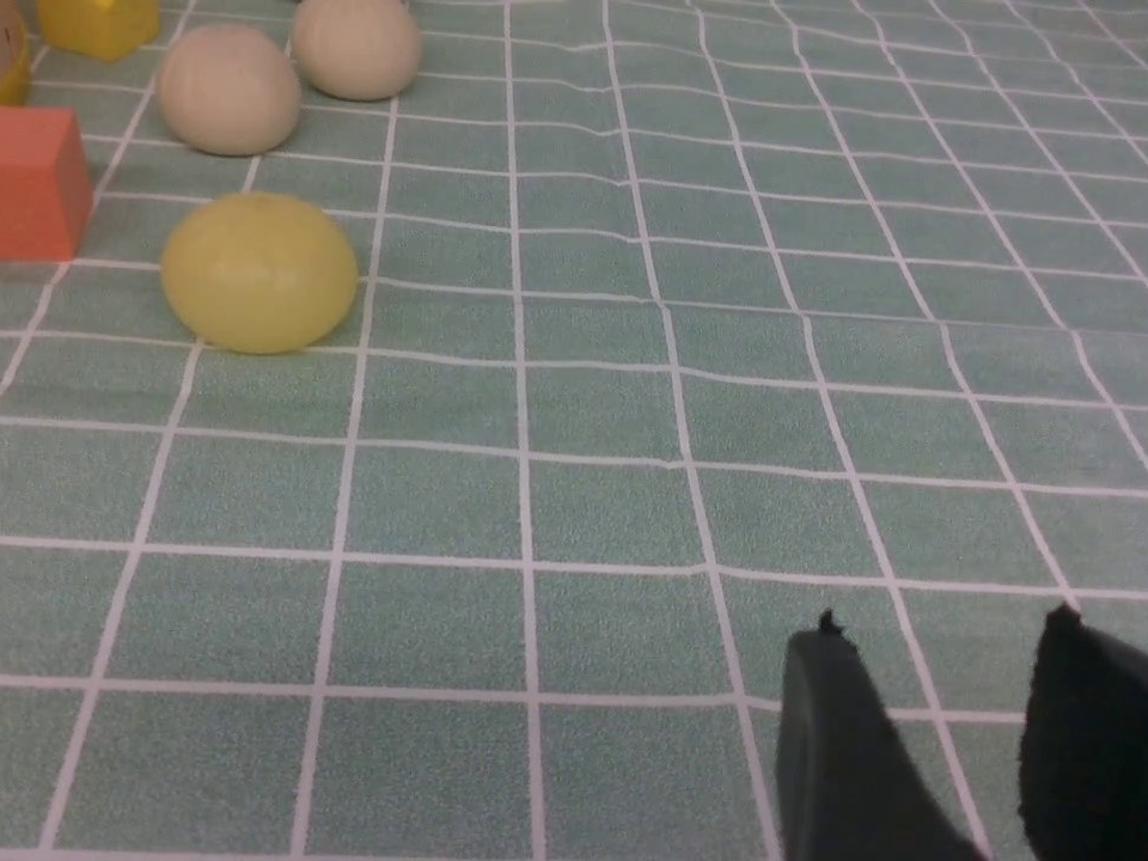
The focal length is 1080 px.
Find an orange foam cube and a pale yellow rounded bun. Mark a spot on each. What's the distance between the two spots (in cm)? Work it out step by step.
Orange foam cube: pixel (12, 171), depth ≈ 32.6 cm
Pale yellow rounded bun: pixel (225, 85), depth ≈ 39.2 cm
Gap in the image plane ≈ 6.6 cm
Depth gap = 39.2 − 32.6 = 6.6 cm
Distance = √(gap in the image plane² + depth gap²) = √(6.6² + 6.6²) = 9.3 cm
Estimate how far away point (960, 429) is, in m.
0.33
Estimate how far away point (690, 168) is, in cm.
42.8
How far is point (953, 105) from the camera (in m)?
0.49
